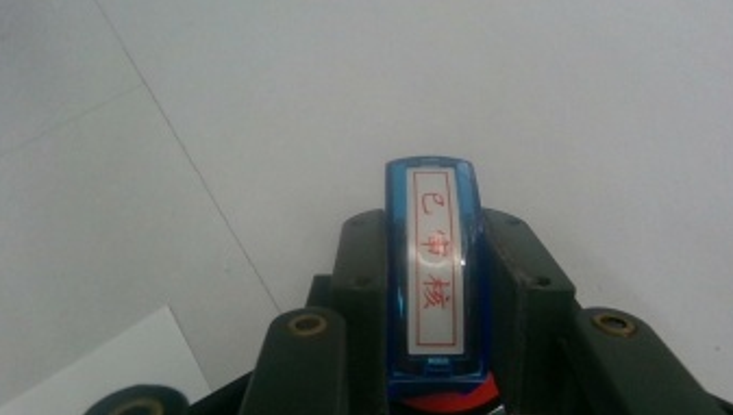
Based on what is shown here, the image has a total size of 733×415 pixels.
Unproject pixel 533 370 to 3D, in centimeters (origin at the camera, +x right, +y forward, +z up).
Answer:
(2.7, 7.5, -2.7)

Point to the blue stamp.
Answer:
(436, 279)

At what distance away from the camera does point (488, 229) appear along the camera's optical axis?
0.095 meters

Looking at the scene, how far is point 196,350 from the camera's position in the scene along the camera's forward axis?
0.153 m

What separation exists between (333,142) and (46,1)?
6.18 inches

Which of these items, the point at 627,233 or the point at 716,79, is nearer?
the point at 627,233

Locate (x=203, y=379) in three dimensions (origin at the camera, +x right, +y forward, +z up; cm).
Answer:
(-5.1, 14.9, -5.4)

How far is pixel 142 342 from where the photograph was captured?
0.509ft

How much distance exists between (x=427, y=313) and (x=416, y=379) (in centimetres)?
1.3

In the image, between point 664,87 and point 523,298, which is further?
point 664,87

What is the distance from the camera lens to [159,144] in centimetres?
18.8

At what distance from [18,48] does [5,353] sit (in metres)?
0.134

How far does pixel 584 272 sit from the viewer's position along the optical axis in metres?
0.154

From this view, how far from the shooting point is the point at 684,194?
164mm

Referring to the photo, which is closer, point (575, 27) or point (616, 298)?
point (616, 298)

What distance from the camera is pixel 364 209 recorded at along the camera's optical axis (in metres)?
0.170

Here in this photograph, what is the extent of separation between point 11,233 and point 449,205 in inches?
6.51

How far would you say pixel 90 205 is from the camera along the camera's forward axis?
0.179 meters
